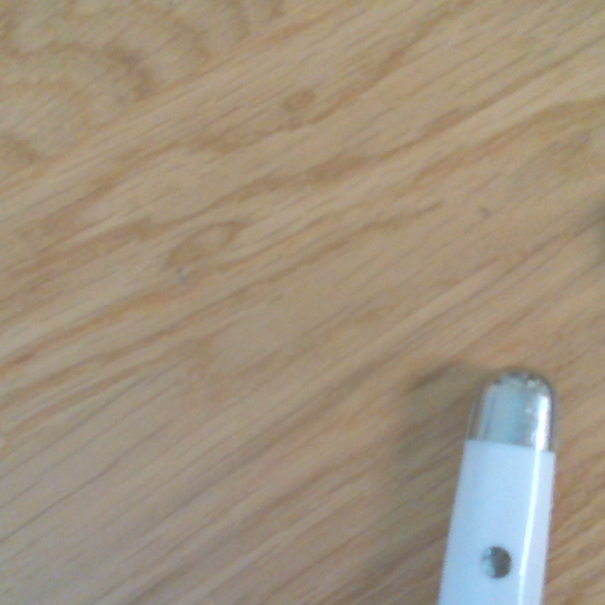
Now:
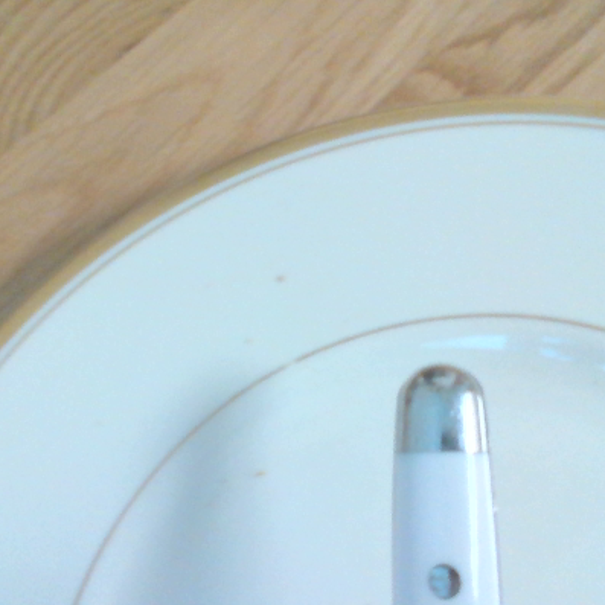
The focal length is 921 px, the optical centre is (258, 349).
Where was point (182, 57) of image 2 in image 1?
out of view
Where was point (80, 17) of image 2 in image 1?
out of view
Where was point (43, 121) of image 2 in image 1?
out of view
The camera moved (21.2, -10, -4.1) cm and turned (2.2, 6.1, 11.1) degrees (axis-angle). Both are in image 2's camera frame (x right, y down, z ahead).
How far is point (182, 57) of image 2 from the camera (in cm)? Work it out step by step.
Same point in image 1: out of view, so can't triangulate
Estimated depth ≈ 23.0 cm
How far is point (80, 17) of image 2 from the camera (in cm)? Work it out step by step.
Same point in image 1: out of view, so can't triangulate
Estimated depth ≈ 23.4 cm
